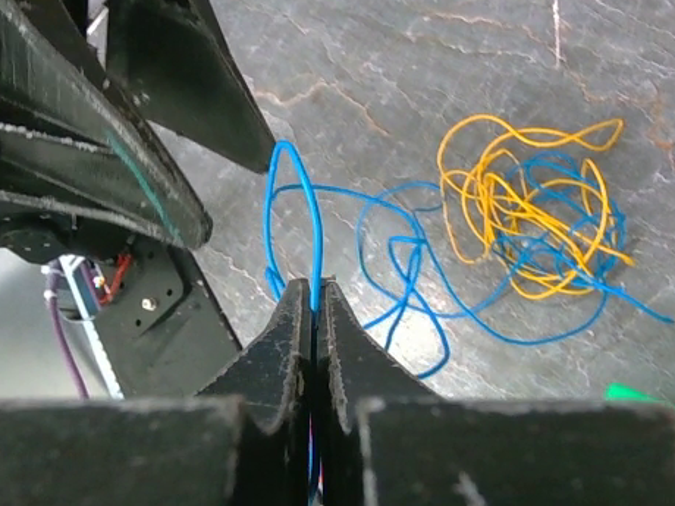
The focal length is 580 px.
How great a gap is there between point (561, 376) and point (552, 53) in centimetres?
19.7

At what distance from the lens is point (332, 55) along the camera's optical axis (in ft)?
1.431

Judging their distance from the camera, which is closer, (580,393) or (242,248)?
(580,393)

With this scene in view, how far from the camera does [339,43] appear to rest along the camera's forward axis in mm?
435

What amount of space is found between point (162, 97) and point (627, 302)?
263mm

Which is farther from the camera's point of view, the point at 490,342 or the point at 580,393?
the point at 490,342

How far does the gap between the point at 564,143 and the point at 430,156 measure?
0.093 meters

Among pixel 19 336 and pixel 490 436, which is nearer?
pixel 490 436

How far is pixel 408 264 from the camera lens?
38.0cm

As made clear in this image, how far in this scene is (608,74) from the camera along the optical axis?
34.0 centimetres

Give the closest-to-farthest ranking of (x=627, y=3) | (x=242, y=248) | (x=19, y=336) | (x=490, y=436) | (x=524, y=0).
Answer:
(x=490, y=436) → (x=627, y=3) → (x=524, y=0) → (x=242, y=248) → (x=19, y=336)

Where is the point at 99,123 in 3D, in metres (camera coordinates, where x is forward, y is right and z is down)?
(0.156, -0.066, -0.036)

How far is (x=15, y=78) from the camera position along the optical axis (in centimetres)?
15.5

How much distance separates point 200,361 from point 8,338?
0.249m

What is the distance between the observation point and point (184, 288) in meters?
0.455

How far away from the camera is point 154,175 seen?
0.159 meters

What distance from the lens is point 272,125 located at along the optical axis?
1.485 feet

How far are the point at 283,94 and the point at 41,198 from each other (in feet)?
1.005

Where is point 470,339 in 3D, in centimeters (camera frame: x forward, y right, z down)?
(35.4, 8.0, 5.2)

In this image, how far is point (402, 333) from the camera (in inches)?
14.74

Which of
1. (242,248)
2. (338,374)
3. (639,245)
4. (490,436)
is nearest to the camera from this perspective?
(490,436)

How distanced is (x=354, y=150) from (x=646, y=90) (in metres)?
0.187

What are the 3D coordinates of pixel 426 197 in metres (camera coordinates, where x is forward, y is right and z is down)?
(0.382, 0.059, -0.037)
